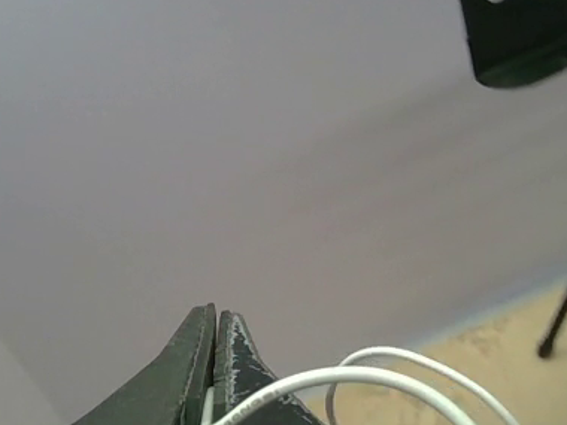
1. What's the distance to pixel (85, 316) from the camera position in cm? No need to be exact. Say it as you would aloud.
seventy-six centimetres
2. Find the distance between pixel (451, 115) and the camera. (Unit: cm) No need to be exact. Say it as you would aloud.
seventy-six centimetres
3. Say whether pixel (54, 222) is located less than 34 centimetres from the camera that shot this. Reply YES or NO.
NO
4. closer one? pixel (33, 11) / pixel (215, 202)
pixel (33, 11)
5. Tell me the distance between pixel (85, 316) and pixel (54, 222). (Unit: cm) No need to be exact. Say it as you would aloud.
fourteen centimetres
